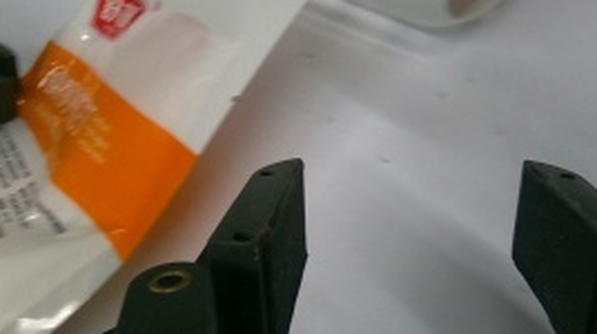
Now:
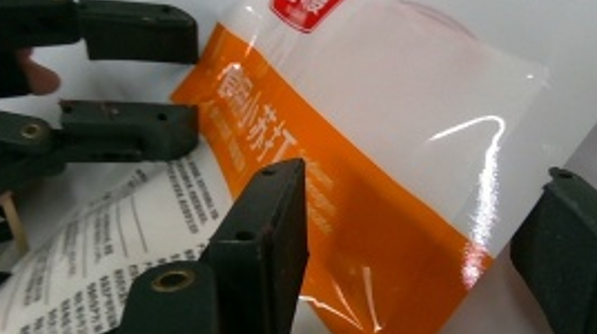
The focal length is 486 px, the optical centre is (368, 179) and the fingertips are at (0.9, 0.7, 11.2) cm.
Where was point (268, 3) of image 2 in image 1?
[89, 22]
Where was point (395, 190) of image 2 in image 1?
[164, 137]
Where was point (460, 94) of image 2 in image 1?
[196, 64]
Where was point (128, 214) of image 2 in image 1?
out of view
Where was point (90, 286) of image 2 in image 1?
out of view
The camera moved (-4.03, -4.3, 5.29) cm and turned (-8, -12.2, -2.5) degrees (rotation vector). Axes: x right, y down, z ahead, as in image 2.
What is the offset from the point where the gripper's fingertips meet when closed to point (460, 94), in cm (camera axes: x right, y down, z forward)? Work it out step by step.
Same point in image 1: (196, 64)
Lens distortion: small
Corrected for the turn = (196, 64) rotated by (8, 12.2, 2.5) degrees = (308, -8)
Parallax in x = 308 − 460 = -152 px
Pixels from centre = 308 − 368 = -60 px
Depth = (focal length × move right − pixels from centre × move ahead) / parallax = (486 × (-4.03) − (-60) × 5.29) / (-152) = (-1958.58 − (-317.4)) / (-152) = -1641.18 / (-152) = 10.8 cm
Right of the camera = (x − centre x) × depth / focal length = (460 − 368) × 10.8 / 486 = 2.0 cm
Down from the camera = (y − centre y) × depth / focal length = (94 − 179) × 10.8 / 486 = -1.9 cm
Offset = (right, down, depth) − fingertips = (2.0, -1.9, 10.8) − (0.9, 0.7, 11.2) = (1.1, -2.6, -0.4) cm
Would the fingertips close on that exact spot? no
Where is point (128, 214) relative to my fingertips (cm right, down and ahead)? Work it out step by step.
Same point in image 1: out of view, so can't triangulate
Depth ≈ 15.6 cm
Right of the camera = (x − centre x) × depth / focal length = (128 − 368) × 15.6 / 486 = -7.7 cm
Down from the camera = (y − centre y) × depth / focal length = (214 − 179) × 15.6 / 486 = 1.1 cm
Offset = (right, down, depth) − fingertips = (-7.7, 1.1, 15.6) − (0.9, 0.7, 11.2) = (-8.6, 0.4, 4.4) cm
Would the fingertips close on that exact spot? no
